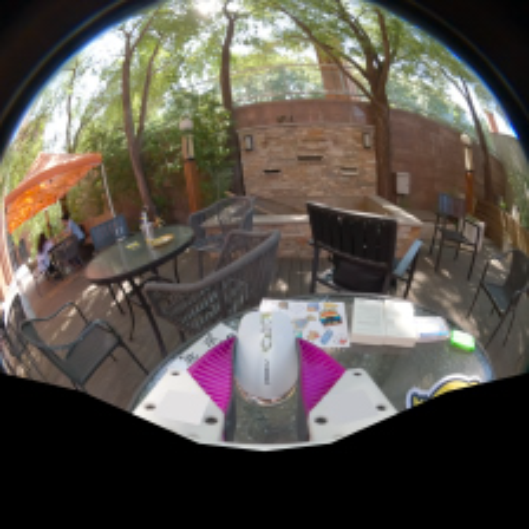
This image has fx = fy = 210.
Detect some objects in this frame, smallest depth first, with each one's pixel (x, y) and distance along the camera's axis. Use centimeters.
1. round glass table: [397, 371], 28.5 cm
2. open white book: [381, 322], 37.8 cm
3. sticker sheet: [324, 324], 43.4 cm
4. gray wicker chair: [244, 272], 69.5 cm
5. black metal chair: [360, 244], 85.9 cm
6. round glass table: [128, 258], 95.7 cm
7. lamp post: [185, 126], 261.9 cm
8. gray wicker chair: [230, 213], 262.8 cm

